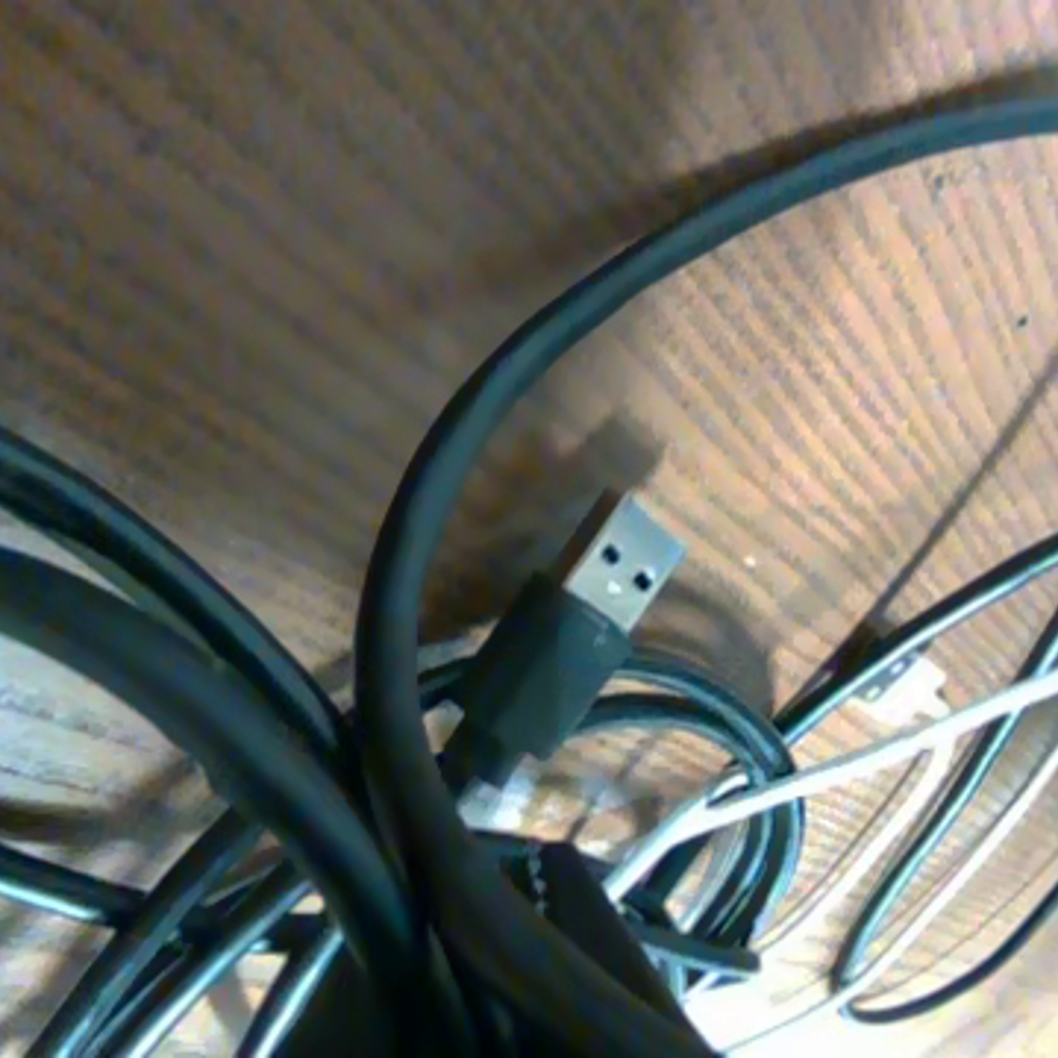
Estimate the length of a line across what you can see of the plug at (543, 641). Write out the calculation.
Actual span ≈ 1.5 cm
Edge pixels: (506, 613), (605, 687)
Span in the image = sqrt((605 - 506)^2 + (687 - 613)^2) = 124 px
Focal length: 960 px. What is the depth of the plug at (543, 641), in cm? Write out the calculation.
Depth = focal length * actual span / span in the image = 960 * 1.5 / 124 = 11.6 cm
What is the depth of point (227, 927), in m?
0.10
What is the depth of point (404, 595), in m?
0.09
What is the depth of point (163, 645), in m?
0.07
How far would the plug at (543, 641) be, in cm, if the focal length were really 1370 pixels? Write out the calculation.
Depth = focal length * actual span / span in the image = 1370 * 1.5 / 124 = 16.6 cm
